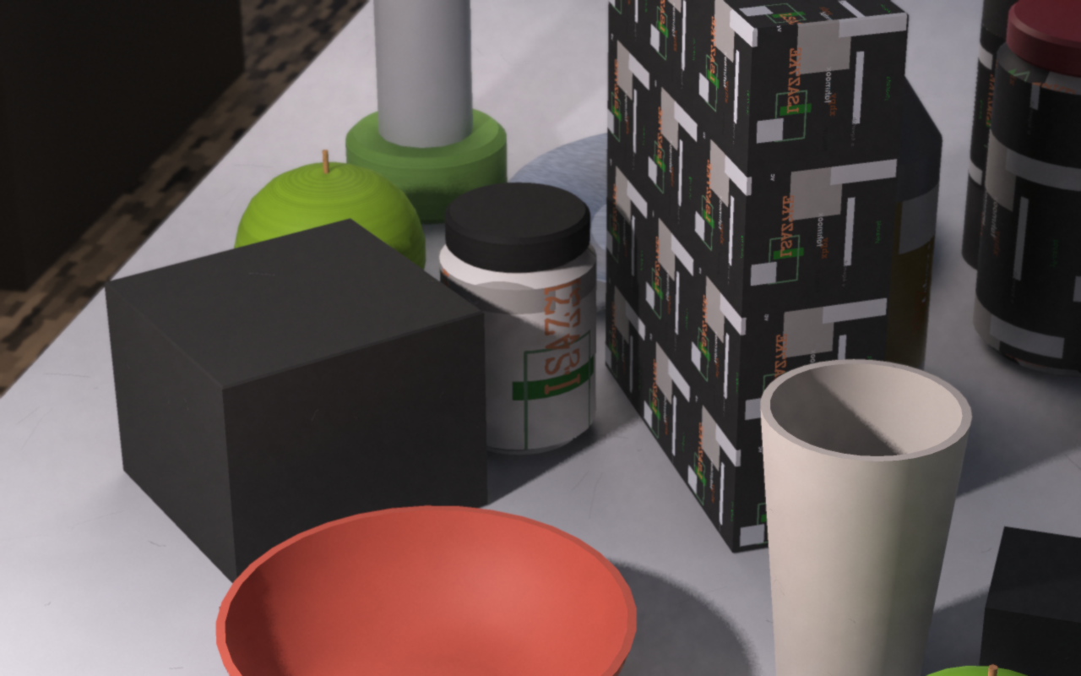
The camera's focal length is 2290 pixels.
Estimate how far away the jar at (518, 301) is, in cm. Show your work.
True size ≈ 10.8 cm
Edge pixels: (518, 182), (518, 454)
Size in the image = 454 - 182 = 272 px
Depth = focal length * true size / size in the image = 2290 * 10.8 / 272 = 90.9 cm
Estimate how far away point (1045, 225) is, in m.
0.944
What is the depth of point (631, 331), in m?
0.940
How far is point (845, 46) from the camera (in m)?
0.771
